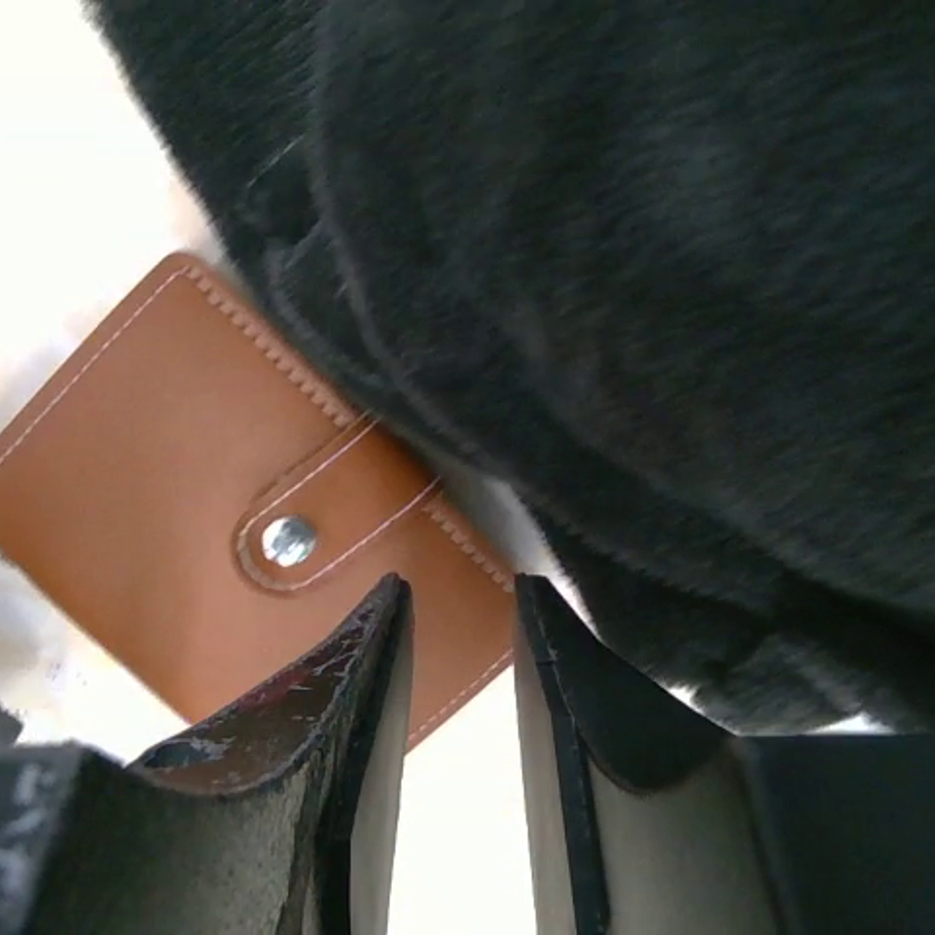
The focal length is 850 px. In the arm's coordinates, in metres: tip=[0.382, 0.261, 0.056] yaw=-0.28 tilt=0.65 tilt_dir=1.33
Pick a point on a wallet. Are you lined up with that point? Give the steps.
Wallet: at (203, 505)
Going straight down, the gripper lands at: (470, 551)
Gap right in the image ≈ -0.052 m
Gap up in the image ≈ 0.010 m
Image right, in the arm's axes = (cos(yaw), sin(yaw)) = (cos(-0.28), sin(-0.28)) = (0.961, -0.276)
Image up, in the arm's axes = (-sin(yaw), cos(yaw)) = (0.276, 0.961)
Move = gap right × image right + gap up × image up = -0.052 × (0.961, -0.276) + 0.010 × (0.276, 0.961) = (-0.047, 0.024) m
Target = tip + move = (0.382, 0.261) + (-0.047, 0.024) = (0.335, 0.285) m
Length of the move = √((-0.047)² + 0.024²) = 0.053 m
Lined up (within 0.02 m)? 0.053 ≥ 0.02, so no
